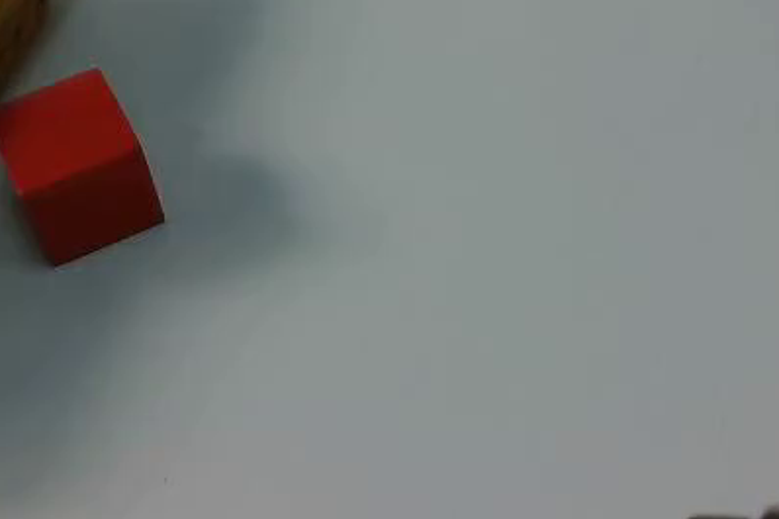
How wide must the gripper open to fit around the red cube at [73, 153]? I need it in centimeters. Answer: ~4.8 cm
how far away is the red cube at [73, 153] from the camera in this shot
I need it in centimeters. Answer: ~44.9 cm
